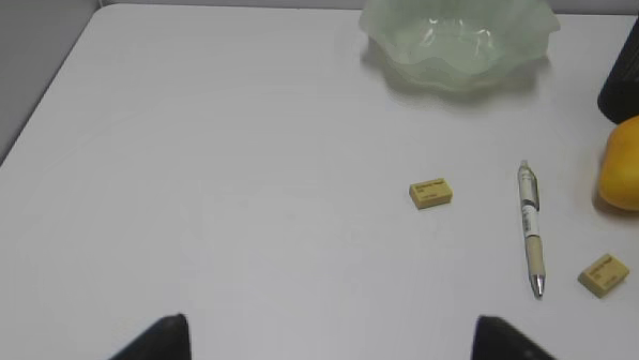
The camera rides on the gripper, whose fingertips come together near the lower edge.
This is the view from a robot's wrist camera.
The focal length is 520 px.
- side offset from the gripper to the eraser at 608,271: 22 centimeters right
- the pen at 529,198 lateral offset from the fingertips: 18 centimeters right
- the mango at 629,175 from gripper fingertips: 40 centimeters
- tool tip to the eraser at 608,271 along axis: 26 centimeters
